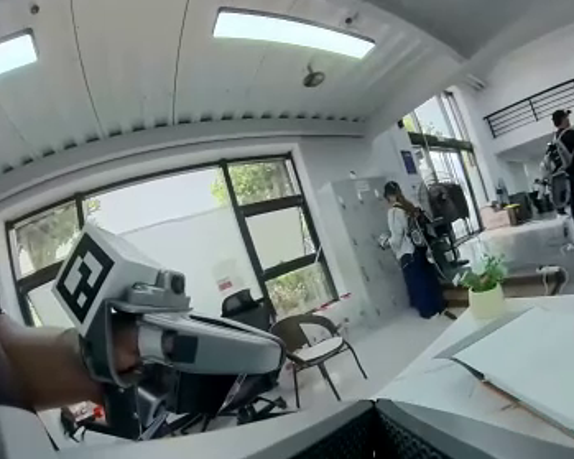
Prompt: Given point 413,357 and the notebook at pixel 558,361, return the one farther from the camera. Answer in JSON.
Response: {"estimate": "point 413,357"}

Prompt: Given point 347,361 and point 454,155, return the one farther from the camera. Answer in JSON.
Response: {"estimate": "point 454,155"}

Prompt: Given point 196,130 and point 382,356, return the one farther from the camera. Answer in JSON.
Response: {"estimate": "point 196,130"}

Prompt: Given point 323,89 and point 533,364, return the one farther from the camera. Answer in JSON.
Response: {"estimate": "point 323,89"}

Prompt: What distance separates point 533,364 from the notebook at pixel 558,361 (feet)? Answer in JSON.
Response: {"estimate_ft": 0.1}

Prompt: For the log: distance between point 413,357 and point 323,89 (feet)? Answer in JSON.
Response: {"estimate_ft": 10.0}

Prompt: Checking: how far is point 347,361 from point 382,356 (feet)? Answer in JSON.
Response: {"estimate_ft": 1.2}

